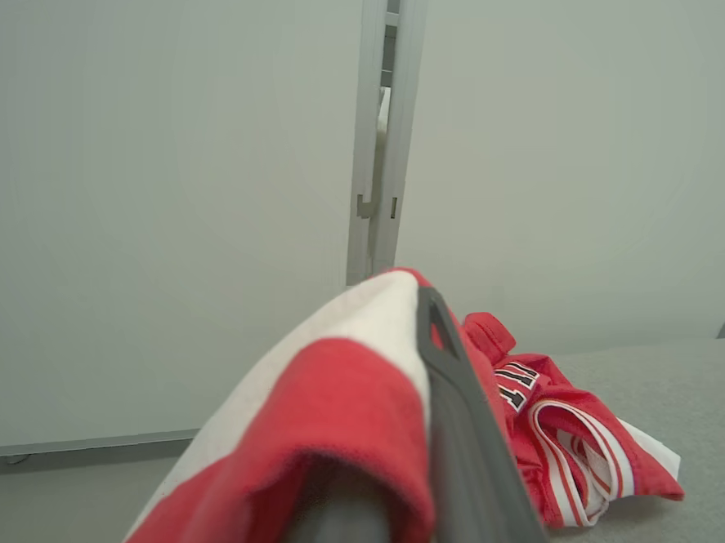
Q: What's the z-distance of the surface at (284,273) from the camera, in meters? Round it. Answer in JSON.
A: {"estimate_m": 0.64}
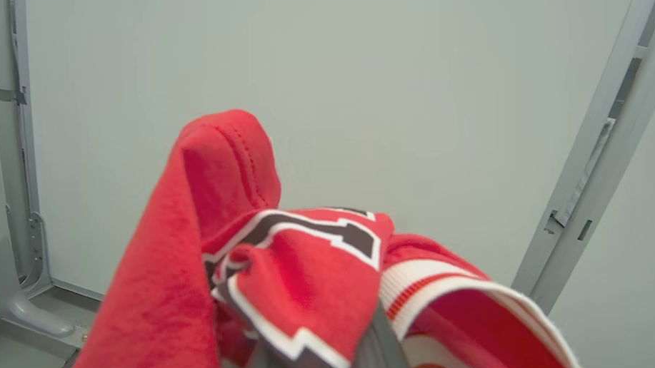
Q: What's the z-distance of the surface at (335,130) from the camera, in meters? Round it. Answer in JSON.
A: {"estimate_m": 0.58}
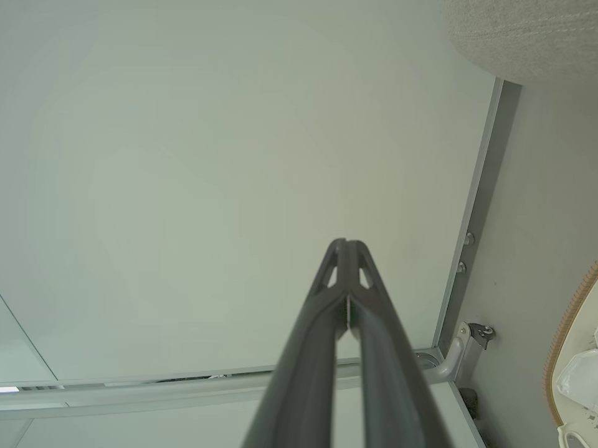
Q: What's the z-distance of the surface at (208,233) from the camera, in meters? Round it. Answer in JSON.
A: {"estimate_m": 0.73}
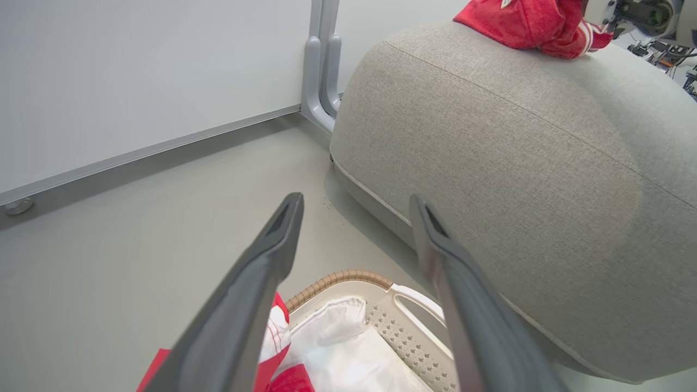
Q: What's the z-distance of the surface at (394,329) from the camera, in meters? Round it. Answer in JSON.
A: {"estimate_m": 0.32}
